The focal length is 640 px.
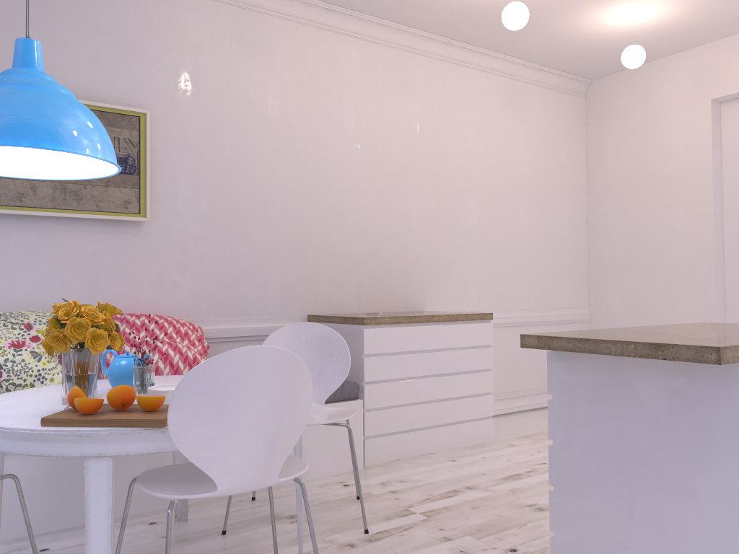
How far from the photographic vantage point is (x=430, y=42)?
487cm

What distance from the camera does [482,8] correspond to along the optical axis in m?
4.40

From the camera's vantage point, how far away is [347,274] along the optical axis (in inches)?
174

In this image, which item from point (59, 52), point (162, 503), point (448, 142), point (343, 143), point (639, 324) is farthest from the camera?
point (639, 324)

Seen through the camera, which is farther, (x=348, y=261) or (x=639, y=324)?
(x=639, y=324)

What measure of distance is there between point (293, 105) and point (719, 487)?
334 centimetres

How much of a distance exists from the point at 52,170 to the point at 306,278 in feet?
6.79

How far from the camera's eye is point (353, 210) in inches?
176

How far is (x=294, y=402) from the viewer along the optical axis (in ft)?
6.11

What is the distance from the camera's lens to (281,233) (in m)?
4.14

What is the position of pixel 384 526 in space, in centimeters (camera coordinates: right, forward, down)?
(6, 270, 105)

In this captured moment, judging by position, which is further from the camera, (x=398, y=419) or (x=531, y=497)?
(x=398, y=419)

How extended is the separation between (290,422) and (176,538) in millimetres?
1109

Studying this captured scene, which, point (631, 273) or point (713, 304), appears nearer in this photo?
point (713, 304)

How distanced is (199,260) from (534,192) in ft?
10.0

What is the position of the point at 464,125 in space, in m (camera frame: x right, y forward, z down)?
(0.75, 5.09, -1.20)

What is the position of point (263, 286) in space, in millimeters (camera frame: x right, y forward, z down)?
(-671, 4062, 57)

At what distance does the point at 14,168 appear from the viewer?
2298 mm

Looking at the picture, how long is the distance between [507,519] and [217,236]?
229 centimetres

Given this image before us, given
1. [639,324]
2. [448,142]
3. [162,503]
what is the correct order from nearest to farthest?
[162,503], [448,142], [639,324]

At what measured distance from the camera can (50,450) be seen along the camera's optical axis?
1.72 metres

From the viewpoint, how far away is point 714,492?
1.73 meters

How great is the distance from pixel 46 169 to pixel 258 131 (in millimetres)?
1866
